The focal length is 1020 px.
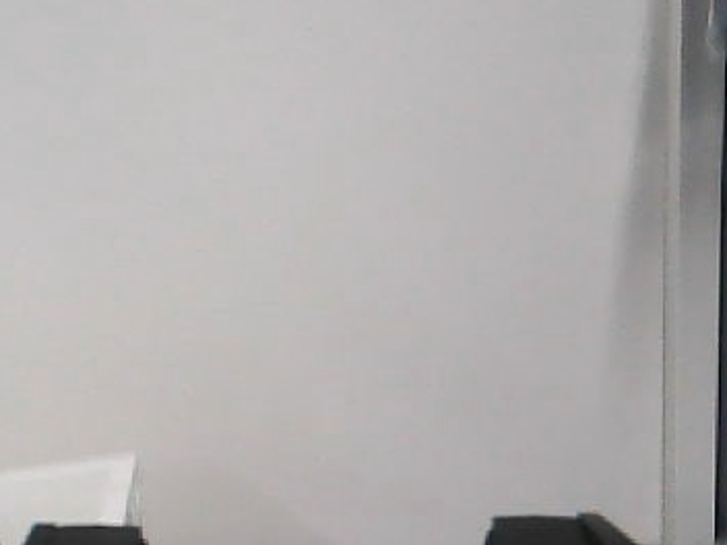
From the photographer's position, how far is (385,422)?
0.580 m

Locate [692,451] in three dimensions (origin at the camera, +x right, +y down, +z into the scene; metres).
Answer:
(0.189, 0.104, 0.596)

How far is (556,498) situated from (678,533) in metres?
0.075

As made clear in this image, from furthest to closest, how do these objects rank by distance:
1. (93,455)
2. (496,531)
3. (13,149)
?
(93,455) → (13,149) → (496,531)

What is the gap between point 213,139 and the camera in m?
0.535

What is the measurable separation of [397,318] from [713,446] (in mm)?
197

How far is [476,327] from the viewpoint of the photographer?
57.3cm

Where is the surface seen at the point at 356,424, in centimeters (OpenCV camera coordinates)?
(-0.4, 8.7, 57.8)

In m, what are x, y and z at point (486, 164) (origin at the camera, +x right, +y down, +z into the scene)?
(0.066, -0.058, 0.555)

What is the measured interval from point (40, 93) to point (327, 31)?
15.1 cm

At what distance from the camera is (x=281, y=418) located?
0.572 metres

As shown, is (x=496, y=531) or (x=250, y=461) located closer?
(x=496, y=531)

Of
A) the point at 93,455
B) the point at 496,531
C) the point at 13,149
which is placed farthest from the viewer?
the point at 93,455

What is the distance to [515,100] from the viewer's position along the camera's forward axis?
1.801 feet

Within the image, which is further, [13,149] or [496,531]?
[13,149]

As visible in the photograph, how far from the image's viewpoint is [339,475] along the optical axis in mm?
583

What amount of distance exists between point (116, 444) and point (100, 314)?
0.250 feet

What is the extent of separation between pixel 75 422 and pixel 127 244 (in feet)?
0.348

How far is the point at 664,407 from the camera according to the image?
59.7cm

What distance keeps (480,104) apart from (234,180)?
0.447 feet

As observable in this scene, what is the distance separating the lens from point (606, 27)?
1.792ft

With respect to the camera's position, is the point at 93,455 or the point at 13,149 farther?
the point at 93,455

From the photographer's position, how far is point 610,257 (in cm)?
57.2
